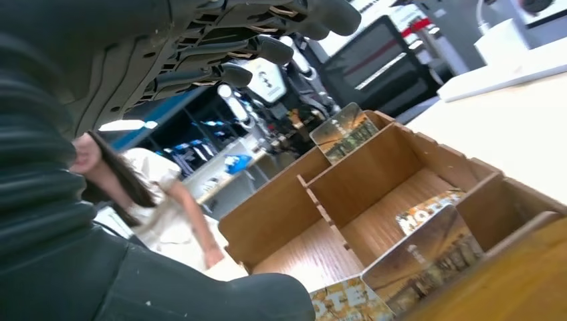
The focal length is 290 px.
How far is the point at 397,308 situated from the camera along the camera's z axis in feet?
0.49

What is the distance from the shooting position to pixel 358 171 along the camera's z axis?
0.27m

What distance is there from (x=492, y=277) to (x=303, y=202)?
17.8 cm

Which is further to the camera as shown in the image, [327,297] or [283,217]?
[283,217]

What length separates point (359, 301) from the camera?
0.499 ft

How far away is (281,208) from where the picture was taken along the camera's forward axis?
11.78 inches

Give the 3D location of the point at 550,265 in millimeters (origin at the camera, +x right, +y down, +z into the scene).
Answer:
(133, 51, 143)

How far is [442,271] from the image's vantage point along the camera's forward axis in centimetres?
14.7

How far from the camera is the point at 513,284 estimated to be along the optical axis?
144 millimetres

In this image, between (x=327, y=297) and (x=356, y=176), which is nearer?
(x=327, y=297)

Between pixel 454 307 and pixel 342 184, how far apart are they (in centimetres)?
13.8

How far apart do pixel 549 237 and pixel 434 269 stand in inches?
2.27

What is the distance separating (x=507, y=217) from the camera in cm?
17.2

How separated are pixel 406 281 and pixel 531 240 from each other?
0.07 metres

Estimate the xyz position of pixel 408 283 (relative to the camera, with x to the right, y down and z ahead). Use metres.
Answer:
(0.063, 0.062, 0.146)

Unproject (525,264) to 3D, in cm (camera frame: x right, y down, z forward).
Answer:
(12.1, 5.1, 14.3)

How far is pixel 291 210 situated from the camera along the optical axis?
0.30 meters

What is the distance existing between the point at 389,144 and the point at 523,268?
14.1 centimetres

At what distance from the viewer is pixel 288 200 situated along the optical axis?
0.30 metres

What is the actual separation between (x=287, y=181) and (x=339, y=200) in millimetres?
56
